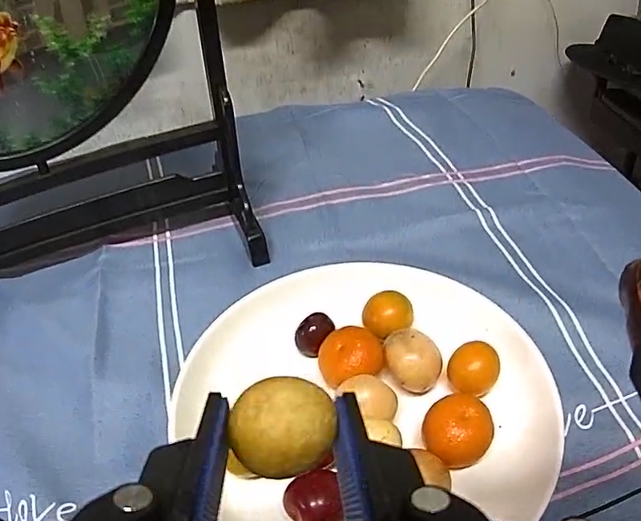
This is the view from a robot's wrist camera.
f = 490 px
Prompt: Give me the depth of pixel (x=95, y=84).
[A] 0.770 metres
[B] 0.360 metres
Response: [B]

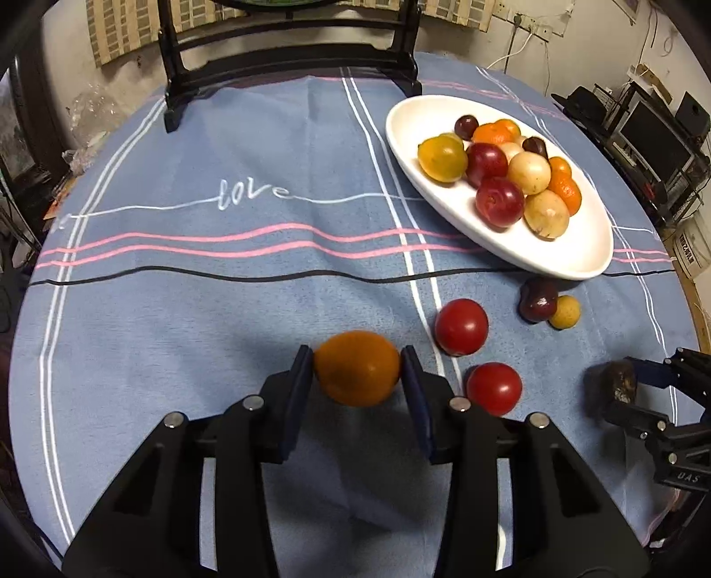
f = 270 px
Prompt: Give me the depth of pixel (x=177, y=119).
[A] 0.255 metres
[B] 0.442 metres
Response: [A]

